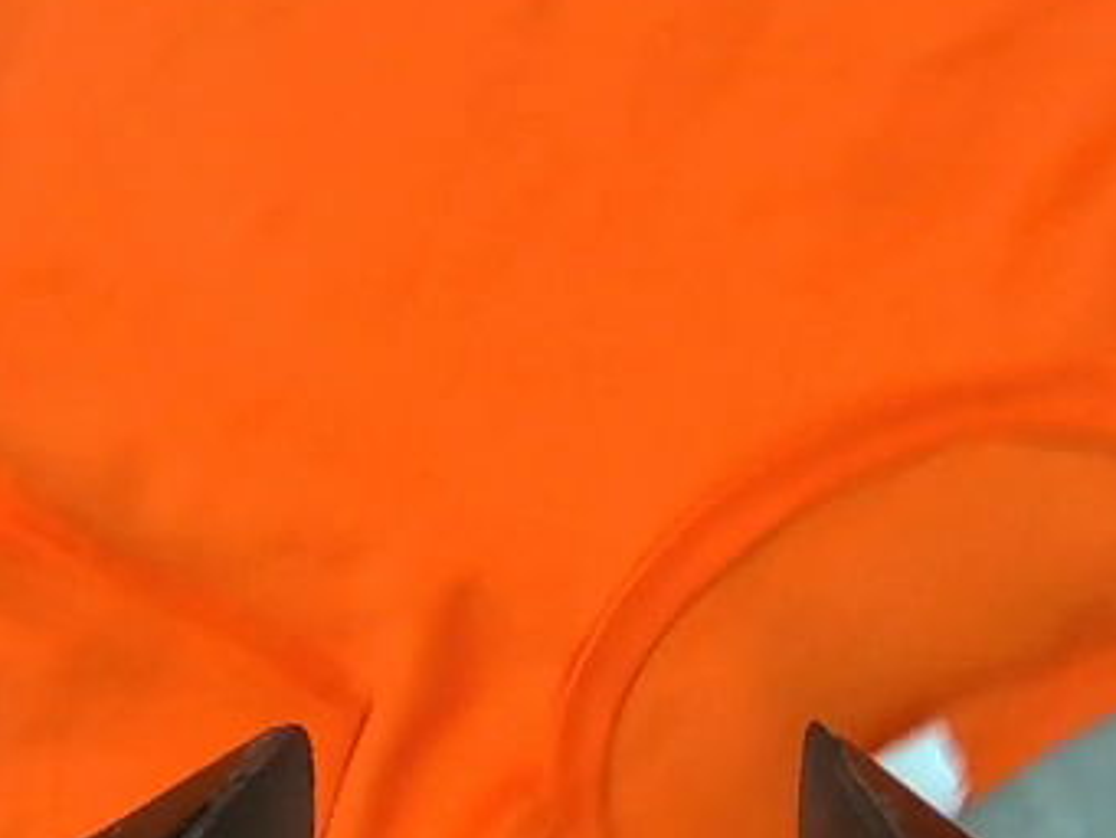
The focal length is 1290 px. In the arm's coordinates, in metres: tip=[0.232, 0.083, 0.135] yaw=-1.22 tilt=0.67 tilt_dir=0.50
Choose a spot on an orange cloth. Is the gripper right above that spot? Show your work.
Orange cloth: pixel (551, 312)
Where the gripper would land: (647, 563)
Gap right in the picture ≈ -0.020 m
Gap up in the picture ≈ 0.052 m
Picture right, in the arm's axes = (cos(yaw), sin(yaw)) = (cos(-1.22), sin(-1.22)) = (0.344, -0.939)
Picture up, in the arm's axes = (-sin(yaw), cos(yaw)) = (0.939, 0.344)
Move = gap right × picture right + gap up × picture up = -0.020 × (0.344, -0.939) + 0.052 × (0.939, 0.344) = (0.042, 0.037) m
New position = tip + move = (0.232, 0.083) + (0.042, 0.037) = (0.274, 0.120) m
Distance to move = √(0.042² + 0.037²) = 0.056 m
Lined up (within 0.02 m)? 0.056 ≥ 0.02, so no
